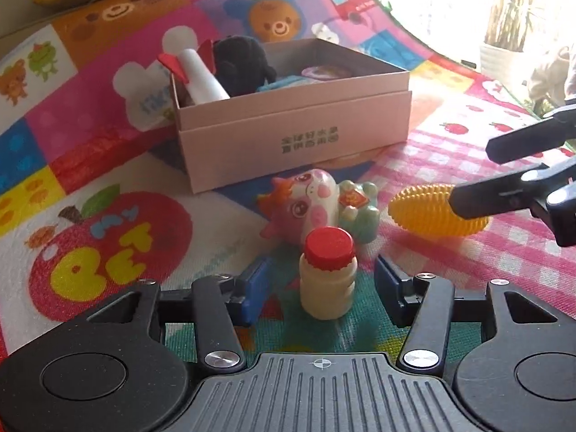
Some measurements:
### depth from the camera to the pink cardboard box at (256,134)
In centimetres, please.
Its depth is about 24.2 centimetres.

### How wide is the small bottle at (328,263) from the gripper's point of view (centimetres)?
Something like 2.4 centimetres.

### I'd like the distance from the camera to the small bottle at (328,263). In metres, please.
It's 0.132 metres away.

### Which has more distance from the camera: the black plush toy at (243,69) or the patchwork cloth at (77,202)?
The black plush toy sits farther back.

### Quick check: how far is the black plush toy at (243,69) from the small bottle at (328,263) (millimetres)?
253 millimetres or so.

